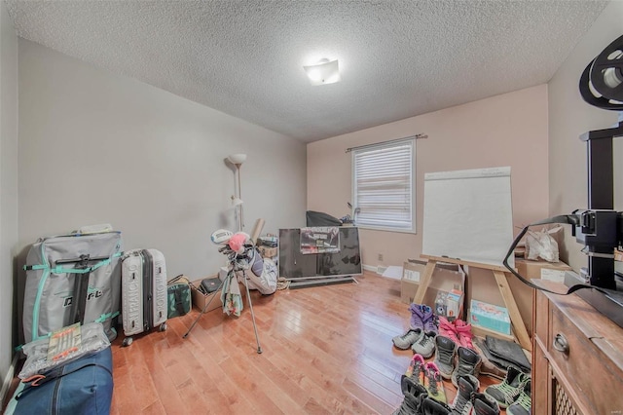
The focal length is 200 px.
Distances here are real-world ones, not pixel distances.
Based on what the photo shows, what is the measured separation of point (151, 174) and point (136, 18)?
1336 millimetres

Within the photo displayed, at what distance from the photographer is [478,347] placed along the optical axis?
1.56m

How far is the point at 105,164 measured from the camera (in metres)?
1.88

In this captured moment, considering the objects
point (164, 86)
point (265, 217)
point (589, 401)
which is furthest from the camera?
point (265, 217)

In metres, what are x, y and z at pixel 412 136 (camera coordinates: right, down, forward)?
(1.44, -1.01, 2.89)

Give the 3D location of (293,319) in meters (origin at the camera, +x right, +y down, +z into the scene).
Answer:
(-0.18, 1.10, 1.99)

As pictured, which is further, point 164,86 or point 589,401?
point 164,86

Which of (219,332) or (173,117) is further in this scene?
(173,117)

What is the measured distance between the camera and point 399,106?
8.47 feet

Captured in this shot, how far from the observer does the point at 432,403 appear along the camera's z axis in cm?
102

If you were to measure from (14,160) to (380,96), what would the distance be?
3190 mm

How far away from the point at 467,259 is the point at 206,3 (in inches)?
107

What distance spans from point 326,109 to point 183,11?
171 centimetres

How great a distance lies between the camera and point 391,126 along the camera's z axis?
10.2ft

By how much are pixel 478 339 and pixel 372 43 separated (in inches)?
98.3

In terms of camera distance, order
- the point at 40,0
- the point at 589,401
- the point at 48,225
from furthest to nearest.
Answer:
the point at 48,225
the point at 40,0
the point at 589,401

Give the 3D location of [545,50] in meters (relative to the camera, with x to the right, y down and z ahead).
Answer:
(1.86, -1.25, 1.61)

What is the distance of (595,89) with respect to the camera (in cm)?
79

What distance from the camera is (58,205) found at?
1.65 metres

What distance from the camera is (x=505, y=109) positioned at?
2260mm

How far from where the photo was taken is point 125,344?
1.62 metres

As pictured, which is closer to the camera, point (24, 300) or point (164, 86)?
point (24, 300)

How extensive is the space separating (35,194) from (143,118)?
106 centimetres
